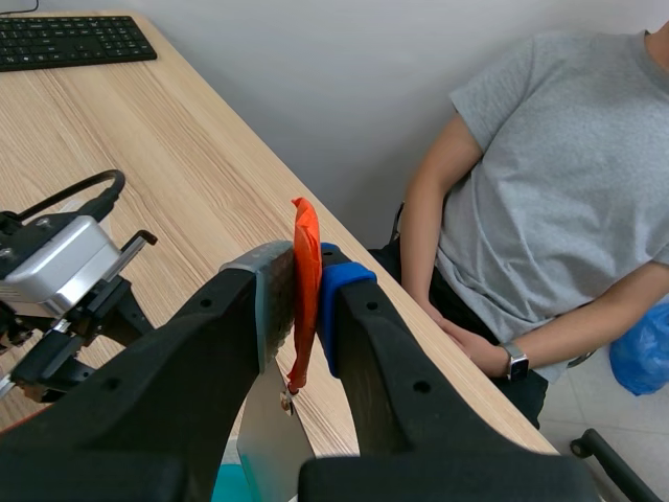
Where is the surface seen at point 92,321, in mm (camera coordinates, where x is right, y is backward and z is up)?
(-144, -236, -42)

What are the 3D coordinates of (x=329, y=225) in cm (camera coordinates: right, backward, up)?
(-1.6, -59.4, 3.4)

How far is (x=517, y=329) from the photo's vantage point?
2.365 feet

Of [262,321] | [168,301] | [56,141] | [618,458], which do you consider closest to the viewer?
[262,321]

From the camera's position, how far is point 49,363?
0.215 m

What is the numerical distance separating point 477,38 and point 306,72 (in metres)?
0.348

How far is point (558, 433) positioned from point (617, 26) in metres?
1.232

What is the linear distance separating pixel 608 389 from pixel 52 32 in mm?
1957

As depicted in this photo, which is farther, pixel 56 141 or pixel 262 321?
pixel 56 141

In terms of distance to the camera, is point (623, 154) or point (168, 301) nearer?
point (168, 301)

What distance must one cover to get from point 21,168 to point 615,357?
1936 millimetres

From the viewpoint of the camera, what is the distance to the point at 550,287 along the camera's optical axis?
70.6 cm

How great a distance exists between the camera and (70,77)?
616mm

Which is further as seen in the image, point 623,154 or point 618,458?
point 618,458

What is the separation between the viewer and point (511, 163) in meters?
0.718

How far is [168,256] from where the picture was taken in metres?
0.483

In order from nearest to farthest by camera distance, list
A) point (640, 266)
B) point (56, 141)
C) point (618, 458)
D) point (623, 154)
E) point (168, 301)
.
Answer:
point (168, 301) < point (56, 141) < point (623, 154) < point (640, 266) < point (618, 458)

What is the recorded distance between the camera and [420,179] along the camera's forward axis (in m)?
0.817

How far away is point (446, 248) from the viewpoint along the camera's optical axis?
2.589ft

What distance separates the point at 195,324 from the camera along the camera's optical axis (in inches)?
3.10

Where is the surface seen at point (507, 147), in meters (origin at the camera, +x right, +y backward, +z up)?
(0.297, -0.725, 0.180)

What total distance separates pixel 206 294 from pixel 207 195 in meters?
0.497

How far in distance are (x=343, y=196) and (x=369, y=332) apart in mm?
1066
